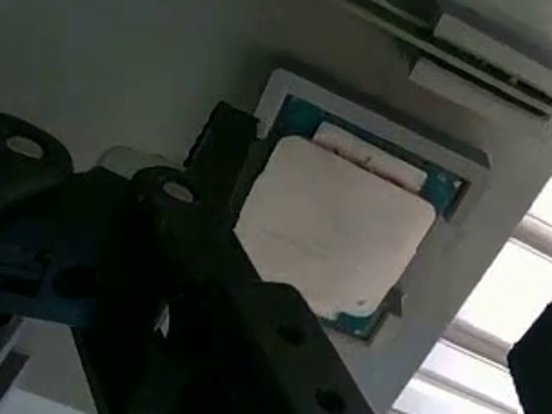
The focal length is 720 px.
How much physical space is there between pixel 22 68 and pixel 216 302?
0.116 m

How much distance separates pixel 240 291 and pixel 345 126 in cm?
8.6

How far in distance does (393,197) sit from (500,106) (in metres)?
0.034

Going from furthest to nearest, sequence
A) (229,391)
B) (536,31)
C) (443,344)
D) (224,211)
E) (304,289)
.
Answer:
(443,344) → (304,289) → (536,31) → (224,211) → (229,391)

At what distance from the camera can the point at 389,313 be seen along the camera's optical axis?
0.188m

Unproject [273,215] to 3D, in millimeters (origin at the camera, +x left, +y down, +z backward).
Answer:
(0, 2, -176)

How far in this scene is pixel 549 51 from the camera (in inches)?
6.43

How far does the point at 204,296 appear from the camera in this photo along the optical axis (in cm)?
9.3

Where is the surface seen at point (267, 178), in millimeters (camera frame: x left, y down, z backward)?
(2, -6, -172)

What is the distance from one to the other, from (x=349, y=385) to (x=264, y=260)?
102mm

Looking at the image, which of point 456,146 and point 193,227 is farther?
point 456,146

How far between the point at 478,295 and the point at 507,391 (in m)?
0.039

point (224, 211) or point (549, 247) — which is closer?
point (224, 211)

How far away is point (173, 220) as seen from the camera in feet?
0.344

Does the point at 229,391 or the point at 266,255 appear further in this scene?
the point at 266,255

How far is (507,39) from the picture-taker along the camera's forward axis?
151mm

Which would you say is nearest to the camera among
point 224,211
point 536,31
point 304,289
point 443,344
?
point 224,211

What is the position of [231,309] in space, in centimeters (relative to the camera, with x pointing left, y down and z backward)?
(0.5, 1.3, -8.8)

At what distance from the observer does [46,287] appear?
0.100 m

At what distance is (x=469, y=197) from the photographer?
0.170m

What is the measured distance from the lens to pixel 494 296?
202mm

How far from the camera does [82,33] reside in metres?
0.178
